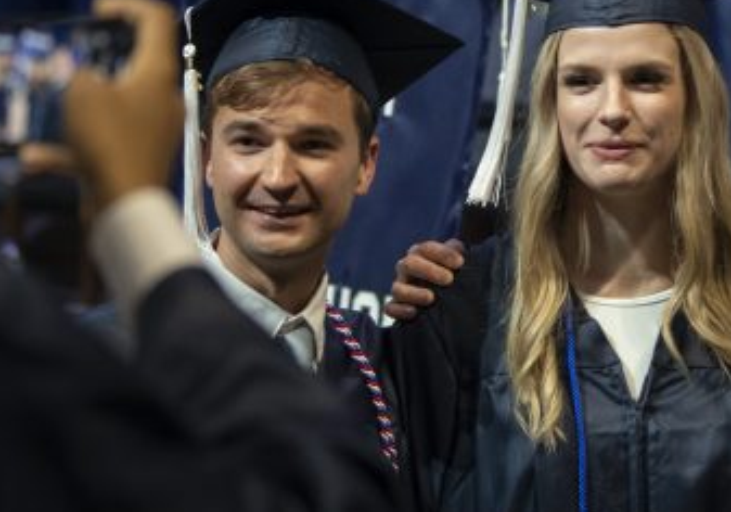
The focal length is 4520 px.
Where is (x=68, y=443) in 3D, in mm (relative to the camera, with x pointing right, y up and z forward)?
(-190, -120, 2895)

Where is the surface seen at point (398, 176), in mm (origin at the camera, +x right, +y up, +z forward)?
(62, 150, 8593)

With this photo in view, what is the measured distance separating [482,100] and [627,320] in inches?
75.2

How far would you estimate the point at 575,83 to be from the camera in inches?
268

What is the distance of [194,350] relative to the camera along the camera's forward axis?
3.20 m

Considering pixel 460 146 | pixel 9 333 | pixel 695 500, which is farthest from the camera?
pixel 460 146

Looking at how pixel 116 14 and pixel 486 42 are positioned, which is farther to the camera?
pixel 486 42

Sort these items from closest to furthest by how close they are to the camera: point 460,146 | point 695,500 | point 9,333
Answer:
point 9,333 → point 695,500 → point 460,146

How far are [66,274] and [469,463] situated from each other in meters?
7.86

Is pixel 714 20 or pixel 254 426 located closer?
pixel 254 426

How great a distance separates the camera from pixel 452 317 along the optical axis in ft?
21.9

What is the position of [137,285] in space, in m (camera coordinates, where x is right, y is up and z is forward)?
(-0.16, -0.02, 3.26)

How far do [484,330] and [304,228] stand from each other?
470mm

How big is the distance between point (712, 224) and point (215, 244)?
73 centimetres

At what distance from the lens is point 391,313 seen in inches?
260

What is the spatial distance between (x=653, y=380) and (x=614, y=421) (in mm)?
98

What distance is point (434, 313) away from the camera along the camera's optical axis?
668 centimetres

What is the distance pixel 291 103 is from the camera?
21.4 ft

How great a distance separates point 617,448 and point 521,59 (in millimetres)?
1454

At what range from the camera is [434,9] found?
865 cm

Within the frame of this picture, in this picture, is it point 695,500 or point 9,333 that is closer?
point 9,333

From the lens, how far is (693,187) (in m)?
6.64

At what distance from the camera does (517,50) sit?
759 centimetres
